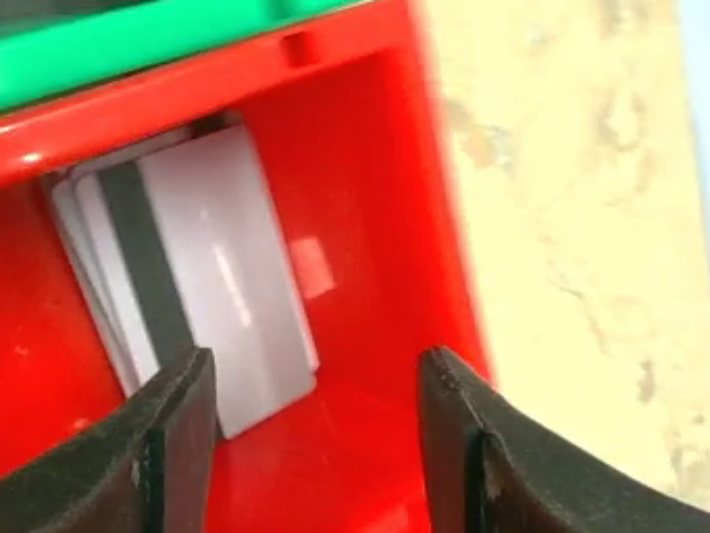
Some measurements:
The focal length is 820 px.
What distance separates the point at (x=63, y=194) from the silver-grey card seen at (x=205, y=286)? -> ~4.7 cm
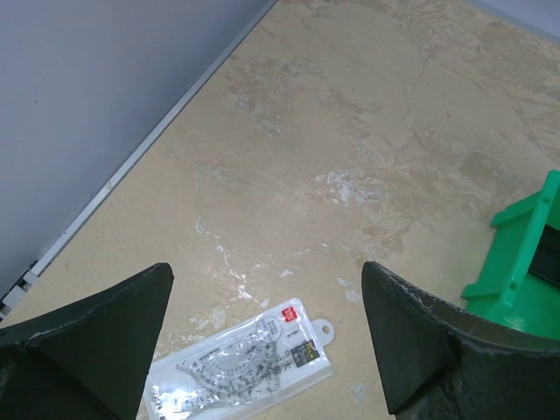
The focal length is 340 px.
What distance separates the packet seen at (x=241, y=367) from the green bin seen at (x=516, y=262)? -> ~26.6 cm
